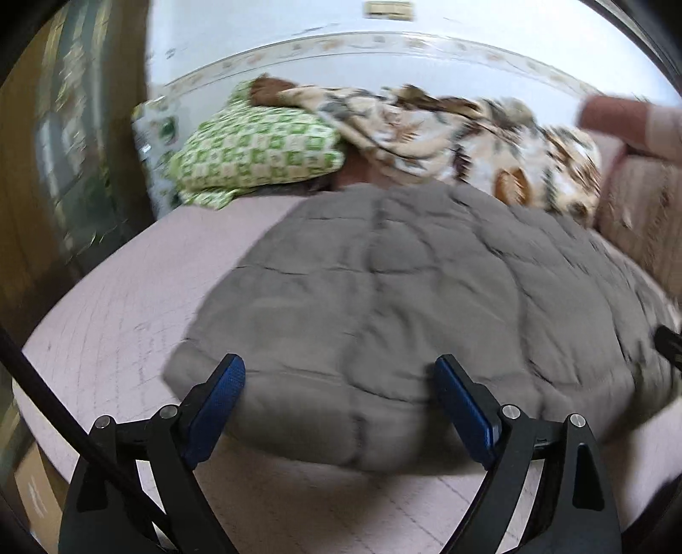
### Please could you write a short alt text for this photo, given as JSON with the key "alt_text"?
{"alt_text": "A two-fingered black and blue gripper in front of a bed with rumpled bedding, against a light-coloured wall."}

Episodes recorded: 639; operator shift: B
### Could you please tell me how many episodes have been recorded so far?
So far, 639 episodes have been recorded.

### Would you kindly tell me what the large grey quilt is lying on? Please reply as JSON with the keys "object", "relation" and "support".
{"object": "large grey quilt", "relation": "on", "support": "bed with a pale pink cover"}

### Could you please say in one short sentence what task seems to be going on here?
The gripper seems to be spreading out or tidying the bedding on a bed.

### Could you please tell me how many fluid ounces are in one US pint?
16 US fluid ounces

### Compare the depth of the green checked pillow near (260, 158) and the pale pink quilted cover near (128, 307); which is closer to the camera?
It looks like the pale pink quilted cover is nearer.

